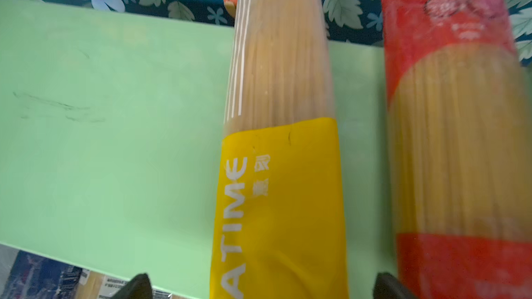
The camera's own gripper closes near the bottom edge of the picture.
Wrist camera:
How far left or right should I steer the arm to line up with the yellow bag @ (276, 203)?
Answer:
right by 1 centimeter
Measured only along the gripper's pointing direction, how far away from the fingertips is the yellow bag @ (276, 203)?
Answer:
3 centimeters
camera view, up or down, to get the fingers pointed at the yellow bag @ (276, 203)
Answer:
up
